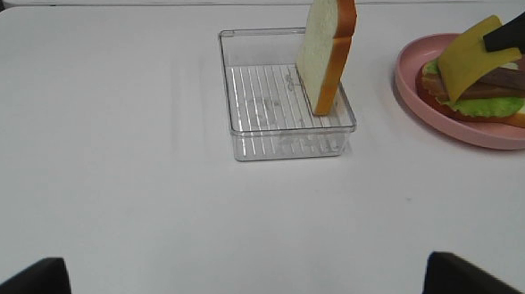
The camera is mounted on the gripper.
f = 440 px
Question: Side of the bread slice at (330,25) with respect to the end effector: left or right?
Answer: right

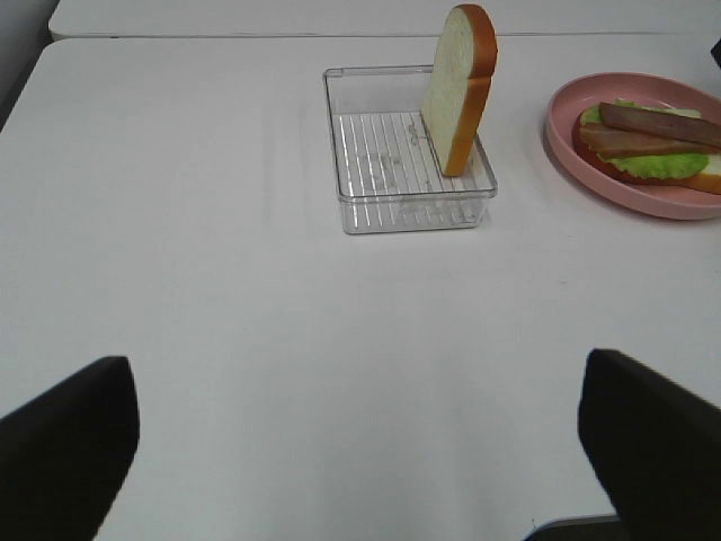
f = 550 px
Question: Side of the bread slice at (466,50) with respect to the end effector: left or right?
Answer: right

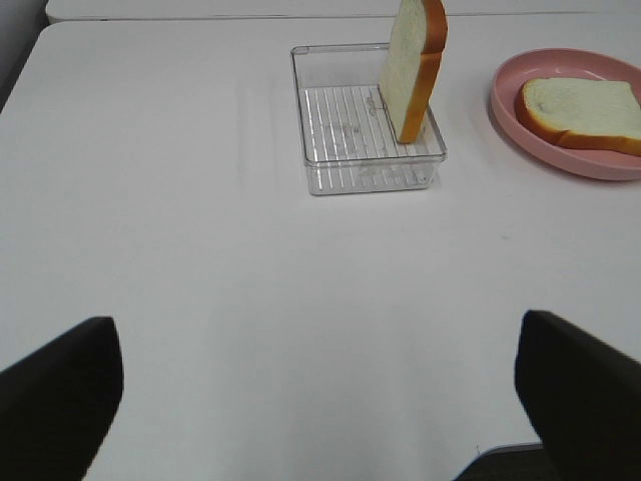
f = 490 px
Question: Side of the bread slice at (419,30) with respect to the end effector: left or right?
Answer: right

